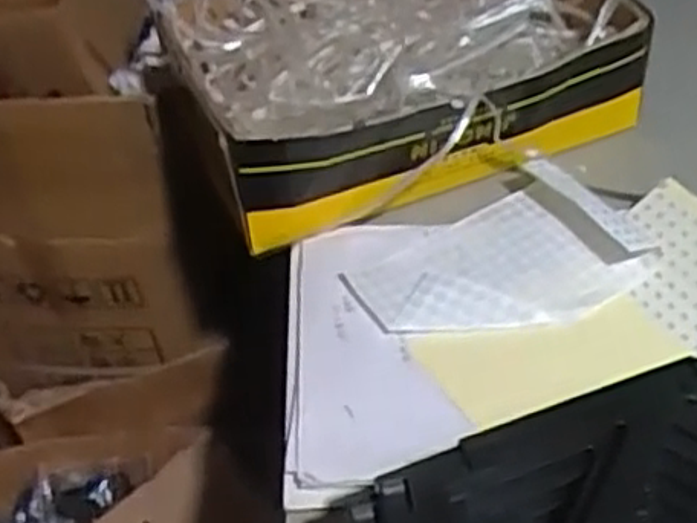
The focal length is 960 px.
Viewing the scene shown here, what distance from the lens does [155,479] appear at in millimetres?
1128

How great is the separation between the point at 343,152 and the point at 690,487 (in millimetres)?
321

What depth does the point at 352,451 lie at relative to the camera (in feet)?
1.919

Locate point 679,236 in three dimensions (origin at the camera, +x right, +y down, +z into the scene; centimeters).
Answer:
(23.5, -1.8, 66.6)

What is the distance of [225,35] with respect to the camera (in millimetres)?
799

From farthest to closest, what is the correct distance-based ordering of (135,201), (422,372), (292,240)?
(135,201)
(292,240)
(422,372)

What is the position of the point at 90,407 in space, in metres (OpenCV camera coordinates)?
(-0.288, 0.163, 1.109)

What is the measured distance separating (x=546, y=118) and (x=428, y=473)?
0.352 metres

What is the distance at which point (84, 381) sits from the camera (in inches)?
43.11

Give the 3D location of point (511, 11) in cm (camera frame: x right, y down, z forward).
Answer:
(12.9, -19.9, 74.7)

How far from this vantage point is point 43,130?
0.853m

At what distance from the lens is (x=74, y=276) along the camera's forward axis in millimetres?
990

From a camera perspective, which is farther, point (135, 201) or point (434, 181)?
point (135, 201)

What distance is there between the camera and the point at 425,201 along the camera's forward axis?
744mm

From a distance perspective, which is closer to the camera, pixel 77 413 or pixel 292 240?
pixel 292 240

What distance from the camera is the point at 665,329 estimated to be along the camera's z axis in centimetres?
62.8

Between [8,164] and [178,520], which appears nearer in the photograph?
[8,164]

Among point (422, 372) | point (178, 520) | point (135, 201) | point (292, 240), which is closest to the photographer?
point (422, 372)

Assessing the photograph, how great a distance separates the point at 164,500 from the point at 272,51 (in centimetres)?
59.5

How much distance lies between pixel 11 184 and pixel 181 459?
1.269 ft

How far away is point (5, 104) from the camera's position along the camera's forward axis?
0.860 meters

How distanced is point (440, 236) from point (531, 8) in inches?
8.33

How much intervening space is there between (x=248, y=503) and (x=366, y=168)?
0.538 m
